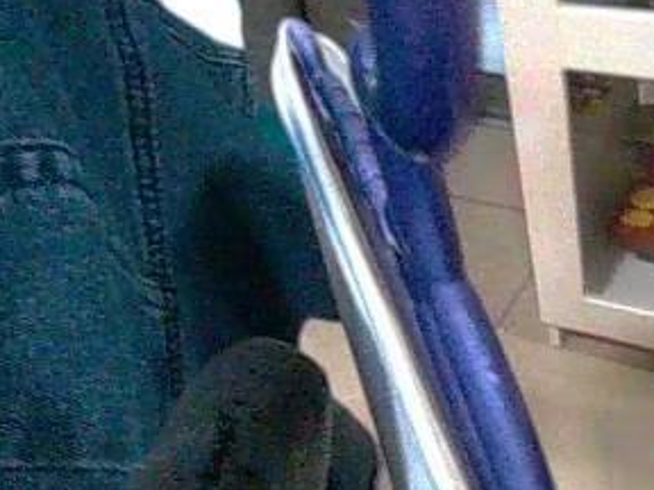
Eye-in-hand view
From where the picture was taken, the spot at (212, 472) is about 7.3 centimetres away.
From where the picture was taken, the spot at (416, 273) is about 12.6 centimetres away.
From where the picture was taken, the spot at (618, 300) is about 104.3 centimetres away.
